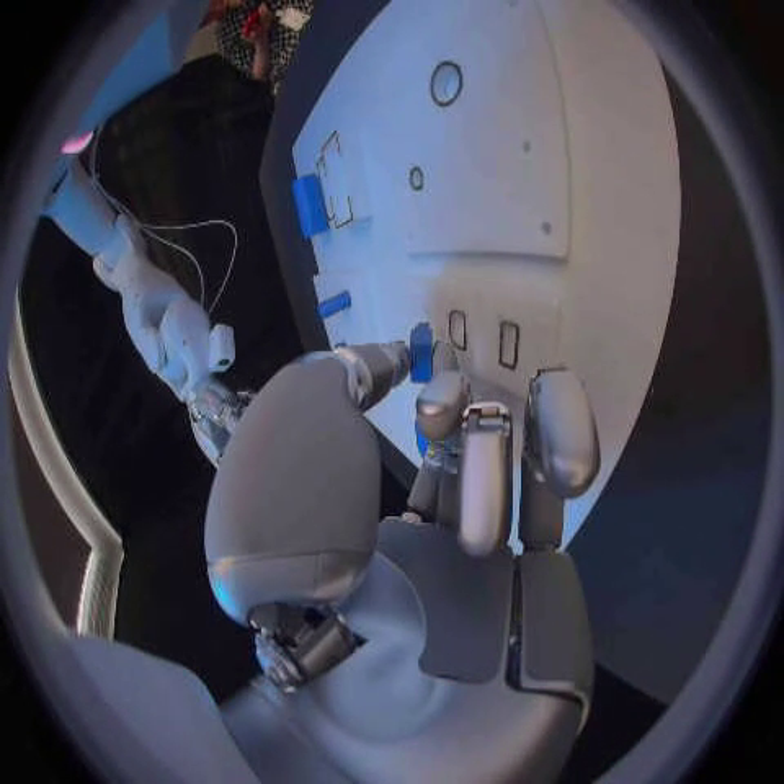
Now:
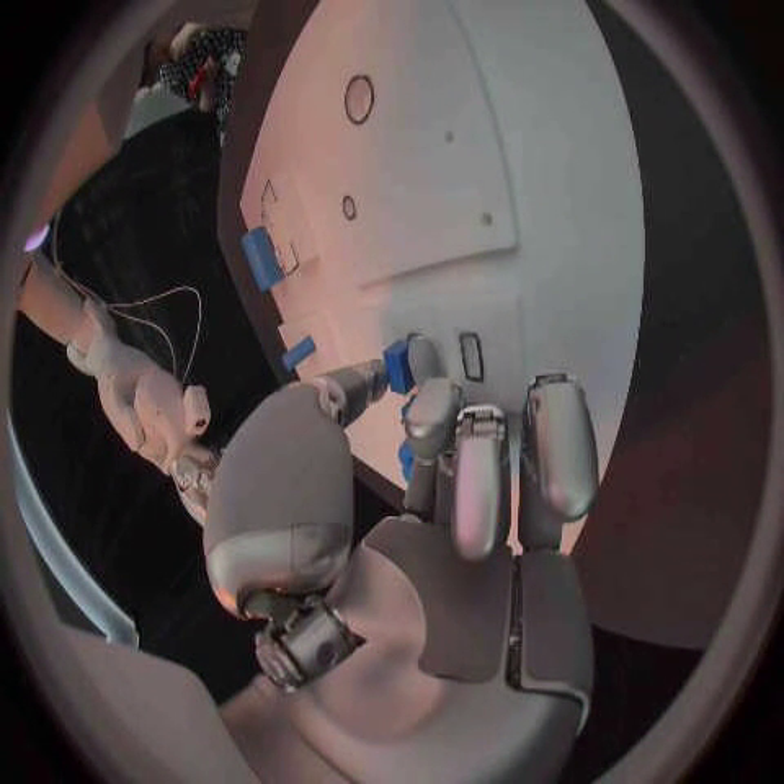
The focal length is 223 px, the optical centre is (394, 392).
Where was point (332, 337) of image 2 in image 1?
[371, 297]
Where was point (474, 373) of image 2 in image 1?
[508, 359]
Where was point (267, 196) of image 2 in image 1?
[329, 147]
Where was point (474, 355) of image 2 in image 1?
[511, 343]
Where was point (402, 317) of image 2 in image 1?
[449, 293]
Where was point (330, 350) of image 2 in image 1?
[366, 309]
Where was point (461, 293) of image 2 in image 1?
[509, 285]
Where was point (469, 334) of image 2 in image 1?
[511, 323]
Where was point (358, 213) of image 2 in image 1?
[425, 186]
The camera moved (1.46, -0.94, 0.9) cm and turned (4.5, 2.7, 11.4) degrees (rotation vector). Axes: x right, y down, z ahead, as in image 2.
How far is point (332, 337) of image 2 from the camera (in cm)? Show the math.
Match in image 1: (371, 297)
Lens distortion: too large to triangulate
Depth ≈ 21.2 cm
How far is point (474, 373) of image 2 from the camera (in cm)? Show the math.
Match in image 1: (508, 359)
Lens distortion: too large to triangulate
Depth ≈ 11.6 cm
